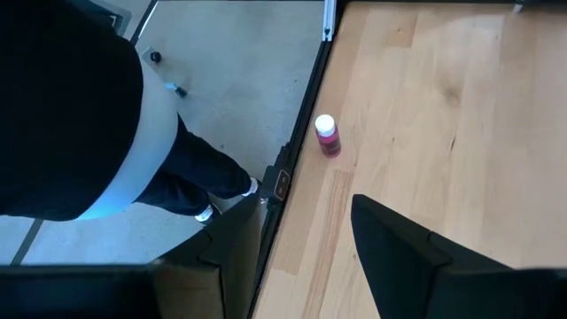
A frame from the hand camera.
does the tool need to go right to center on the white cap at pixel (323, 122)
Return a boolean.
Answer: true
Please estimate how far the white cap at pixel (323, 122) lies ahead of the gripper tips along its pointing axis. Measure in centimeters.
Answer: 30.7
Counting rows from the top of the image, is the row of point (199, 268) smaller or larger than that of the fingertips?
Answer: larger
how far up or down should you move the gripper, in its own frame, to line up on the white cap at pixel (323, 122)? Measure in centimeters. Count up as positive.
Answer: -4.2
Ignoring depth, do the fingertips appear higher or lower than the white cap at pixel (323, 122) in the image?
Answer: lower
